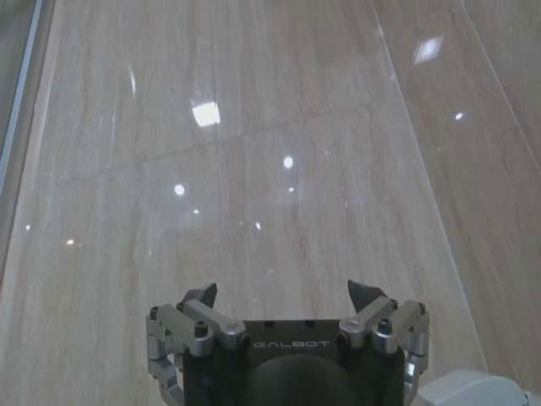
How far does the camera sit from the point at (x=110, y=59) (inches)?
around 32.2 inches
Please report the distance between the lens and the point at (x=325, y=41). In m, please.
around 0.729 metres
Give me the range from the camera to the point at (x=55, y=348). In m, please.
around 0.540 metres
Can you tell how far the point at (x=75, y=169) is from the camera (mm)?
around 680 millimetres
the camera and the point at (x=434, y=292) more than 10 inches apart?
yes
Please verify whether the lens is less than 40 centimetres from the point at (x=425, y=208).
no
